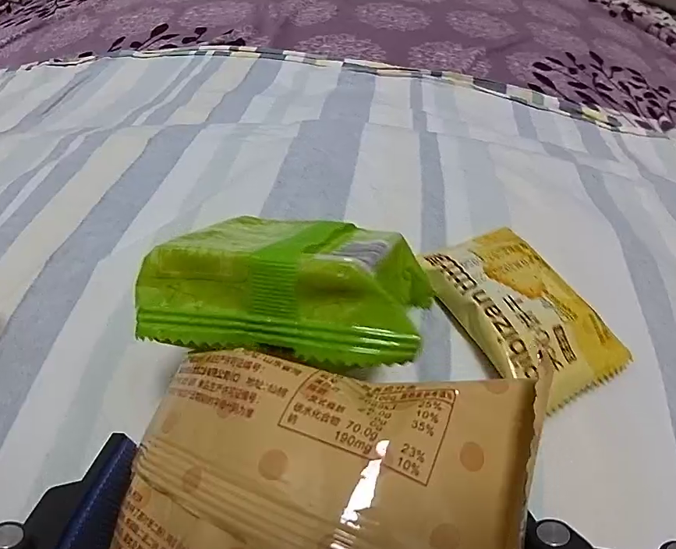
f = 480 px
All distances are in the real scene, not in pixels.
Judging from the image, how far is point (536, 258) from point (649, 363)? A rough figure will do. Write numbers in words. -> Six centimetres.
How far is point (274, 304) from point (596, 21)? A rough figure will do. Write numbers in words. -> Eighty-three centimetres.
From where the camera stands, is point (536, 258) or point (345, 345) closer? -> Point (345, 345).
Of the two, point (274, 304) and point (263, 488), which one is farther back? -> Point (274, 304).
